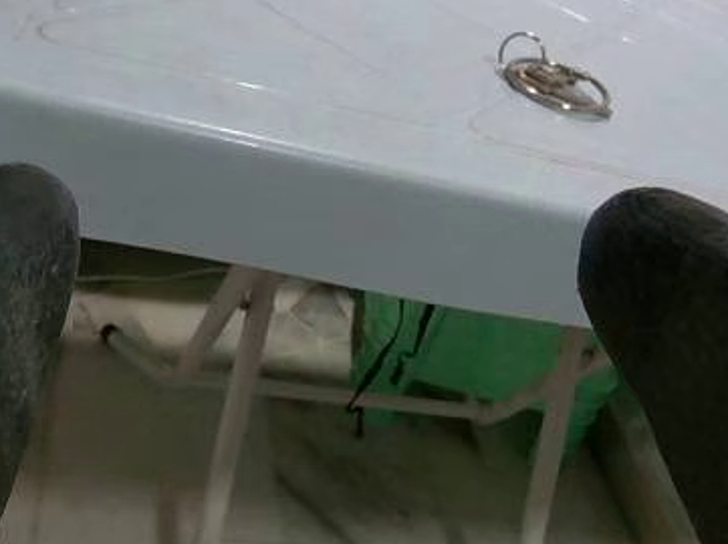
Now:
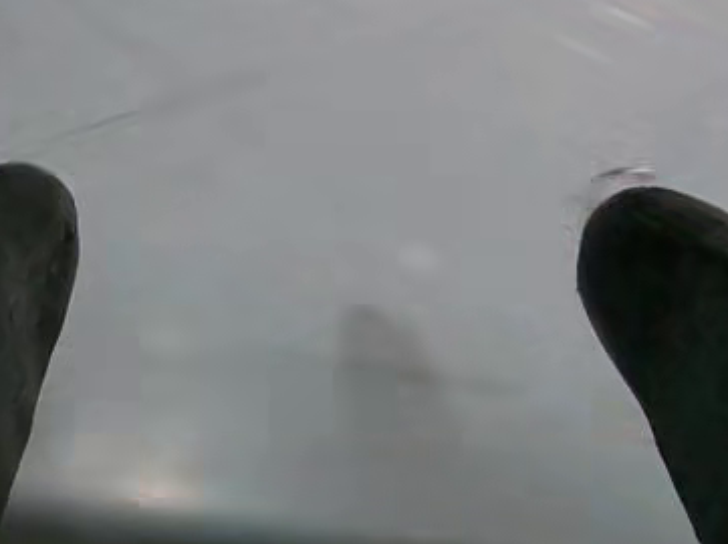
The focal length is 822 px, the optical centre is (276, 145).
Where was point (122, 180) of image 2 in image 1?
[202, 24]
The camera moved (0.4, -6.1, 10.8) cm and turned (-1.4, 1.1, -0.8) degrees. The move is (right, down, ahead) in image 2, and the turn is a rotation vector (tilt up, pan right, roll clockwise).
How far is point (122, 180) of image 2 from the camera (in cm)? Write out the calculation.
Same point in image 1: (202, 24)
Lens distortion: small
Without the rotation = (202, 24) rotated by (1.4, -1.1, 0.8) degrees = (188, 2)
Shift in y = 2 - 180 = -178 px
Pixels from centre = 2 - 145 = -143 px
Depth = (focal length · move down - pixels from centre · move ahead) / shift = (822 · (-6.1) - (-143) · 10.8) / (-178) = (-5014.2 - (-1544.4)) / (-178) = -3469.8 / (-178) = 19.5 cm
